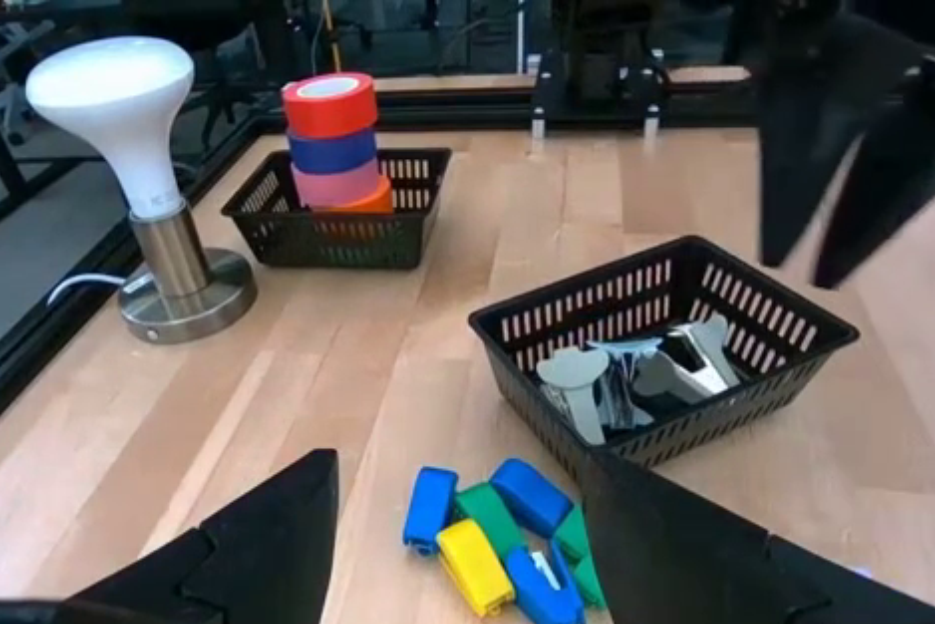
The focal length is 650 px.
up/down in my cam frame to face the tape seen at <327, 100>
(A) up
(B) down
Answer: (A)
How big is the sideways gap from the hand to the tape seen at <327, 100>, and which way?
(A) 5.8cm to the left
(B) 5.8cm to the right
Answer: (A)
Figure out the distance from the fingertips to the black basket seen at <298, 238>.
(A) 40.1cm
(B) 61.0cm
Answer: (A)
